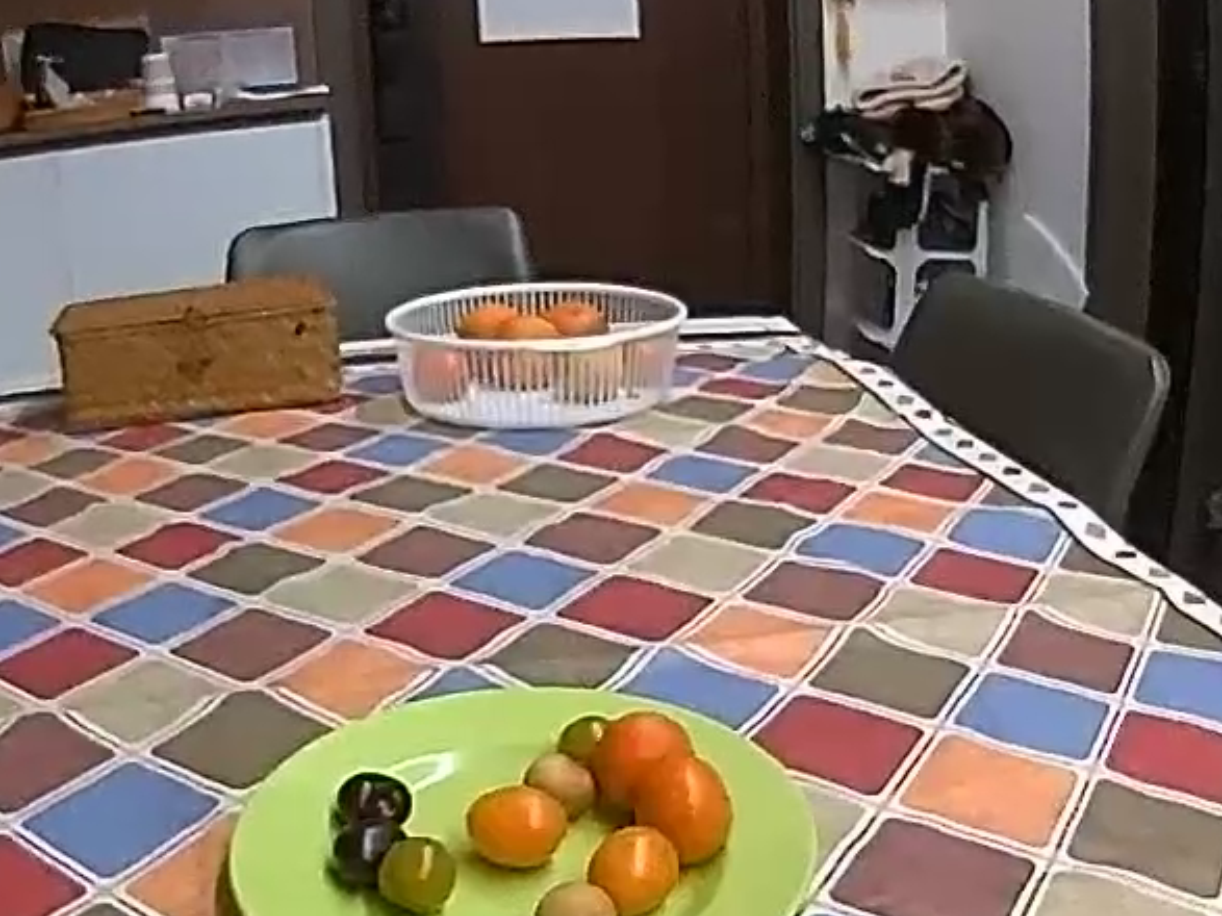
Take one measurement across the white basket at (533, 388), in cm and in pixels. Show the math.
Actual size ≈ 24.3 cm
Edges: (390, 350), (679, 350)
Size in the image = 679 − 390 = 289 px
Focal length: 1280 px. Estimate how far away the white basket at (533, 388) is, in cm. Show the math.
Distance = focal length × actual size / size in the image = 1280 × 24.3 / 289 = 107.6 cm
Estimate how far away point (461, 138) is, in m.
2.502
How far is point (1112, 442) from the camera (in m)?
0.791
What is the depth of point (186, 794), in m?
0.554
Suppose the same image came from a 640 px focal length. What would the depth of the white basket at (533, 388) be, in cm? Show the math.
Distance = focal length × actual size / size in the image = 640 × 24.3 / 289 = 53.8 cm
